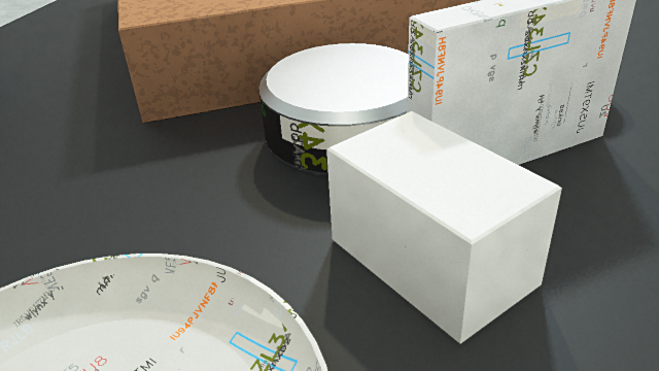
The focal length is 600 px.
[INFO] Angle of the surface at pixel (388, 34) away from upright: 0°
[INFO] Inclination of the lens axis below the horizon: 35°
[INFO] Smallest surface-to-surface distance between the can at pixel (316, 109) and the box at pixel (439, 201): 2.1 cm
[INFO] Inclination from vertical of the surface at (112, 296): 63°
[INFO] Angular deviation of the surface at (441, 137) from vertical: 90°
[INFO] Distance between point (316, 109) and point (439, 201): 9.3 cm
